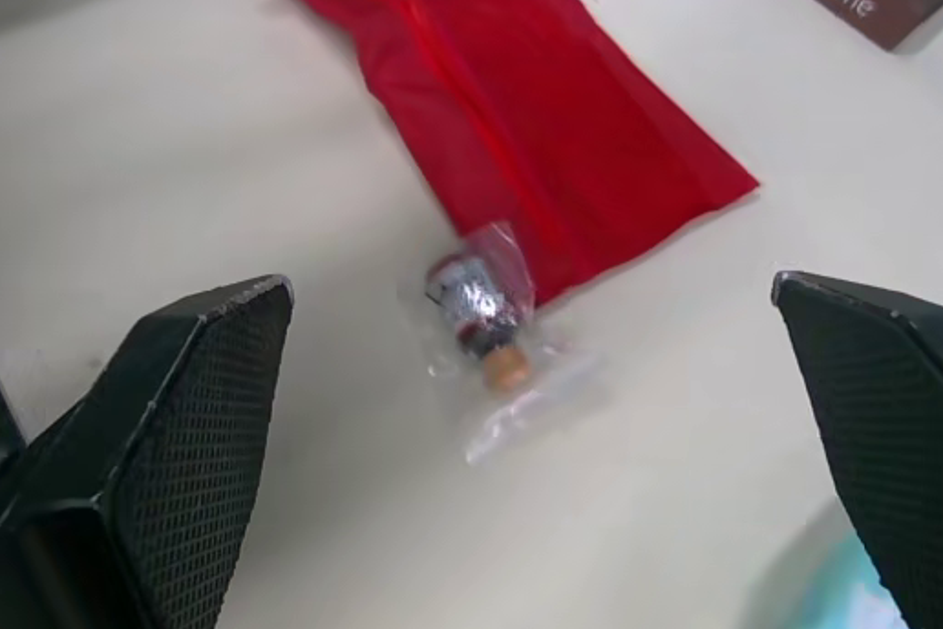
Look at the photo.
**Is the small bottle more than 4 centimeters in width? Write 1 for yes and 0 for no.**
0

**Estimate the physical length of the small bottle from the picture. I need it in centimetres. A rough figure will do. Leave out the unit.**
6

